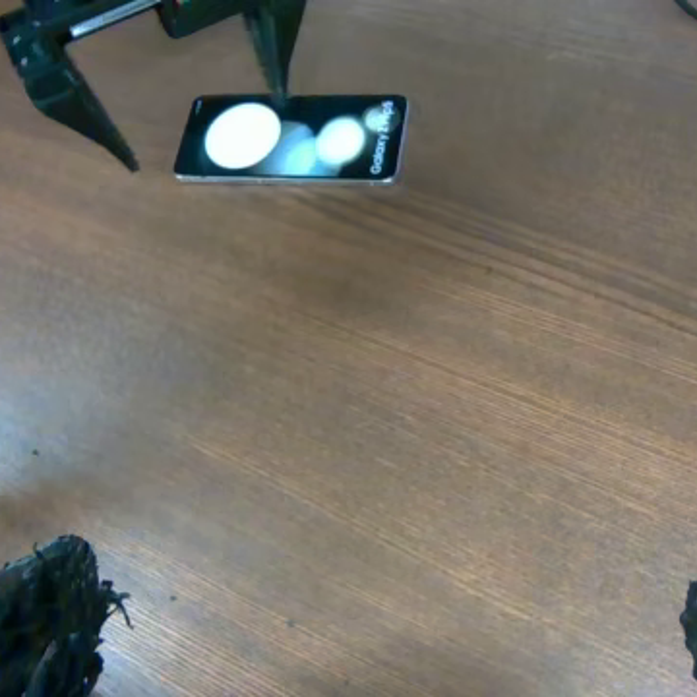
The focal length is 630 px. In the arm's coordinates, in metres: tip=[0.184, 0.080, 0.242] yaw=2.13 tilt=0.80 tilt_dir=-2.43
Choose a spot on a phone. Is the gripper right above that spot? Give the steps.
Phone: pixel (320, 138)
Going straight down, the gripper lands at: (482, 584)
Gap right in the image: about -0.102 m
Gap up in the image: about 0.295 m
Image right, in the arm's axes = (cos(yaw), sin(yaw)) = (cos(2.13), sin(2.13)) = (-0.531, 0.848)
Image up, in the arm's axes = (-sin(yaw), cos(yaw)) = (-0.848, -0.531)
Move = gap right * image right + gap up * image up = -0.102 * (-0.531, 0.848) + 0.295 * (-0.848, -0.531) = (-0.196, -0.243) m
Goal = tip + move = (0.184, 0.080) + (-0.196, -0.243) = (-0.012, -0.163) m
Length of the move = sqrt((-0.196)^2 + (-0.243)^2) = 0.312 m
Lined up (within 0.02 m)? 0.312 >= 0.02, so no
